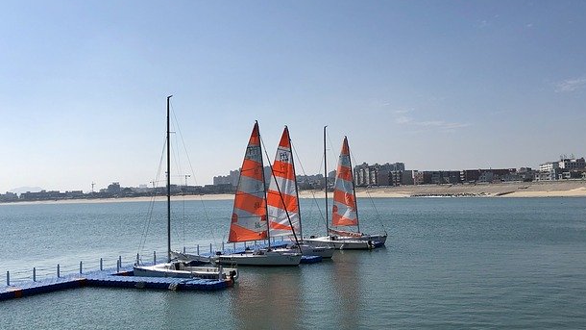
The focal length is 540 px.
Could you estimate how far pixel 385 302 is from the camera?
1206 inches

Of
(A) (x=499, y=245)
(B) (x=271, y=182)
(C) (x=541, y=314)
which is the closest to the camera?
(C) (x=541, y=314)

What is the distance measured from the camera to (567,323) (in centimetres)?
2514

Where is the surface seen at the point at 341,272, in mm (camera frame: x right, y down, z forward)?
(3753, 8329, 42169)

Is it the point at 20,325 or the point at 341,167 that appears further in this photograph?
the point at 341,167

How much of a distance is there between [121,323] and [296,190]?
23519mm

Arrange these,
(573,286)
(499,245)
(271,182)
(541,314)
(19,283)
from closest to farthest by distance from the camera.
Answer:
(541,314), (573,286), (19,283), (271,182), (499,245)

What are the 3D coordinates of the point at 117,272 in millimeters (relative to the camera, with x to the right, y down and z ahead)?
(-13139, 8069, 40827)

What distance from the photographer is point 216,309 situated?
30.0 meters

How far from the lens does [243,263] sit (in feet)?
149

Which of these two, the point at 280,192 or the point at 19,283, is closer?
the point at 19,283

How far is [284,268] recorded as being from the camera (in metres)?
43.8

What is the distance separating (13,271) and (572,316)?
4566 cm

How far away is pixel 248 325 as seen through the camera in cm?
2638

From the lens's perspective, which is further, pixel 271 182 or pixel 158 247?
pixel 158 247

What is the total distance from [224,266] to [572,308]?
27.4m

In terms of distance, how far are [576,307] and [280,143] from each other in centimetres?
2740

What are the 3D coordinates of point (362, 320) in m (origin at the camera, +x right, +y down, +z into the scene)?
(3.42, 7.64, 26.75)

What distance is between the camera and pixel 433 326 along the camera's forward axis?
2502 centimetres

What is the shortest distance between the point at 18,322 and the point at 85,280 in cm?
968

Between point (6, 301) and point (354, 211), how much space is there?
3627cm

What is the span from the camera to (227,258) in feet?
151

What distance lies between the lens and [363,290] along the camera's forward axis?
115 ft
